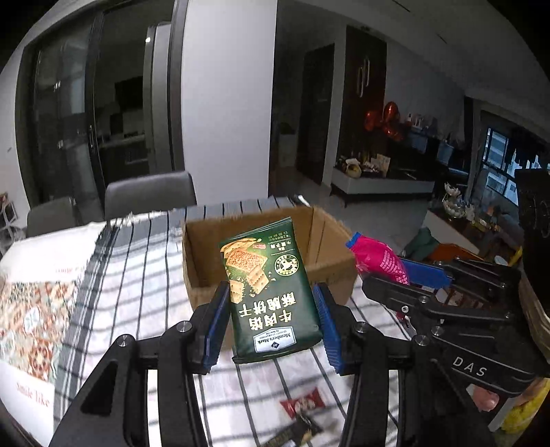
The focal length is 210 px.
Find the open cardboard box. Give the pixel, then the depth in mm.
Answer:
(206,258), 352 mm

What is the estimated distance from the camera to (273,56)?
3.356 ft

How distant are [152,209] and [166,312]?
18.21 inches

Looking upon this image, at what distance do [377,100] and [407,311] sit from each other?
288.4cm

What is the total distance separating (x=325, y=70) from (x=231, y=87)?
193.5 centimetres

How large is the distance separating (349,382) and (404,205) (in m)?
3.060

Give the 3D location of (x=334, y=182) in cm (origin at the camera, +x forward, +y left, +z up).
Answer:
(248.6, -77.4, 63.9)

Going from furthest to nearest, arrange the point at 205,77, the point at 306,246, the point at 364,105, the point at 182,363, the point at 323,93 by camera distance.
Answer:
1. the point at 323,93
2. the point at 364,105
3. the point at 205,77
4. the point at 306,246
5. the point at 182,363

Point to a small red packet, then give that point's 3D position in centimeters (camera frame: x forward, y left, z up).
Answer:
(304,402), at (20.8, -4.2, -22.0)

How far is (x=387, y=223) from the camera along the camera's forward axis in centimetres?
214.6

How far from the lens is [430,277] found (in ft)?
0.411

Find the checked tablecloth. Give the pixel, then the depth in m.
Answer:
[144,275], 0.405 m

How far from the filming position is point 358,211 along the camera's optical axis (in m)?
2.341

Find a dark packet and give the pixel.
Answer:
(296, 432)

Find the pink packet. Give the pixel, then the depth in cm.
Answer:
[376, 256], 12.7 cm

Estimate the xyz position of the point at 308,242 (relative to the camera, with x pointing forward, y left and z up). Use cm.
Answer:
(41.6, -7.2, -1.8)

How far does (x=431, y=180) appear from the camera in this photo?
8.660 ft

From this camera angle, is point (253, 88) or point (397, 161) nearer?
point (253, 88)

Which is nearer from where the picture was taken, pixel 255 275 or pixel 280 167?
pixel 255 275

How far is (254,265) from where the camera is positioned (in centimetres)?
11.9

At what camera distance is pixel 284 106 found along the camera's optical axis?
10.592 feet

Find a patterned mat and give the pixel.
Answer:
(31, 309)

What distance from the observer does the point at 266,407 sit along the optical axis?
21.5 cm
